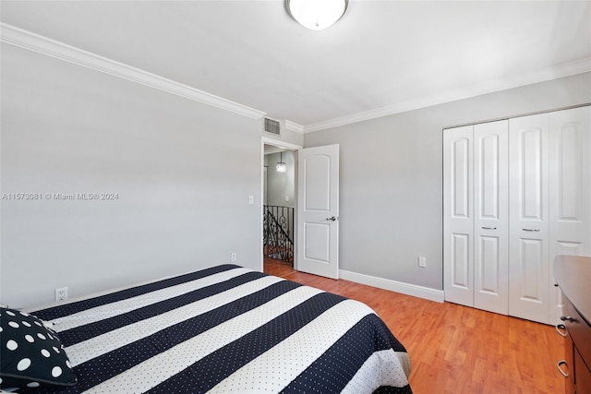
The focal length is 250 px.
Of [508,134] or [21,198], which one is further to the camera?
[508,134]

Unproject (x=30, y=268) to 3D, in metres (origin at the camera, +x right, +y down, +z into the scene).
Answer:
(-1.99, 0.54, 1.89)

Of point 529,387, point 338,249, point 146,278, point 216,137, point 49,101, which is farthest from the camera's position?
point 338,249

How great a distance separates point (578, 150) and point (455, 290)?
1.75 metres

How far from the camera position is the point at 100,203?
2217 millimetres

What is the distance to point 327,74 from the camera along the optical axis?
2.44 m

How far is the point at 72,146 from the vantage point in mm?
2076

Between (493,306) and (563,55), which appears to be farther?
(493,306)

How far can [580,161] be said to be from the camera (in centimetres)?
222

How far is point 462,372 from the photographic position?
178 cm

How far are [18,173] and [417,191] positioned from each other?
3.80 m

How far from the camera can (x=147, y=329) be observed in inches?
47.6

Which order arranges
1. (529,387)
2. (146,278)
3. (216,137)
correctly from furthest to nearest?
(216,137) → (146,278) → (529,387)

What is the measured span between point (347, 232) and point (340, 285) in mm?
762

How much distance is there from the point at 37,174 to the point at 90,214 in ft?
1.48

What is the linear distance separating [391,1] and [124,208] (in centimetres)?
268

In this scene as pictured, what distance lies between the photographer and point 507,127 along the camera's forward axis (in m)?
2.55

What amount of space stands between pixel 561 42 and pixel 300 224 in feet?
11.3

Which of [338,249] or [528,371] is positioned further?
[338,249]

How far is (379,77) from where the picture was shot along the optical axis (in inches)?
99.1

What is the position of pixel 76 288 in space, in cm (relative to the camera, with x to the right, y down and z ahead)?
(-183, 76, 209)

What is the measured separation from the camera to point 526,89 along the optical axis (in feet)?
8.14

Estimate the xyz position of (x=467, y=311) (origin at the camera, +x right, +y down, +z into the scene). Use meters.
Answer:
(1.86, 1.24, 2.71)
